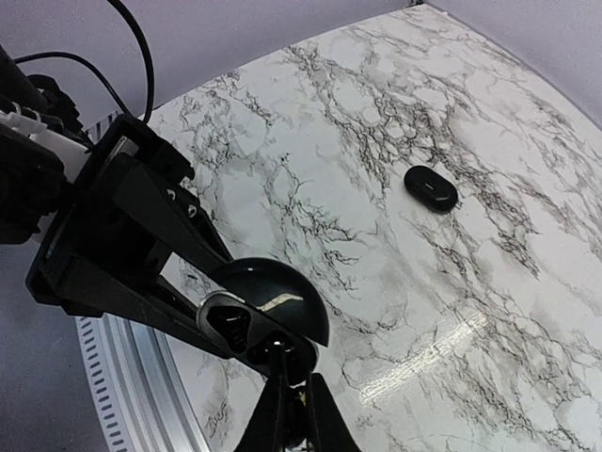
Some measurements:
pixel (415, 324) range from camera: 289 mm
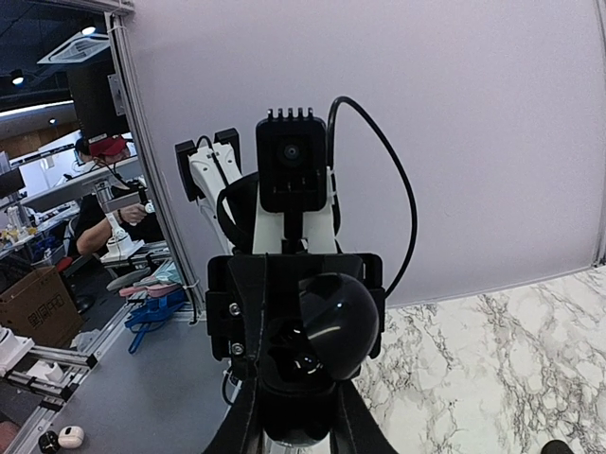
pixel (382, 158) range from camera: 579 mm
